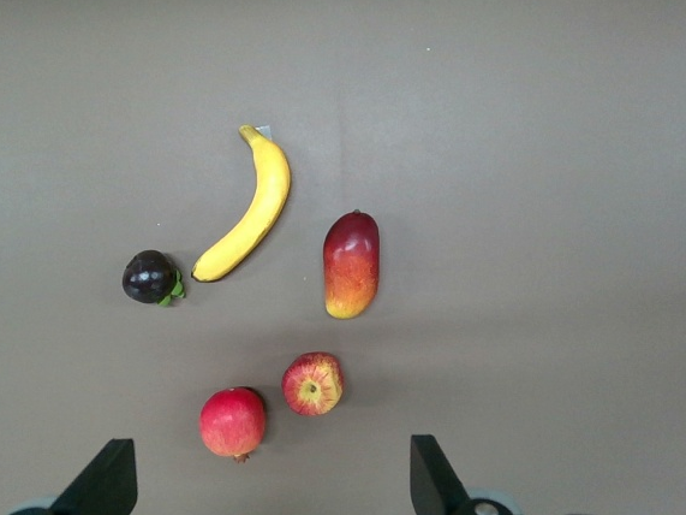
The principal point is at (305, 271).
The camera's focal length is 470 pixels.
hey, could you tell me where the banana is compared to the gripper's fingertips? i'd like x, y, z in mm, with the camera's axes being x right, y down, z forward.
(-66, -95, 369)
In mm, how far is the apple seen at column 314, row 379 from the fingertips along x, y and z, given camera axes x right, y down, z forward? Positive values mean it lies in that axis's positive direction from the fingertips.
(20, 57, 351)
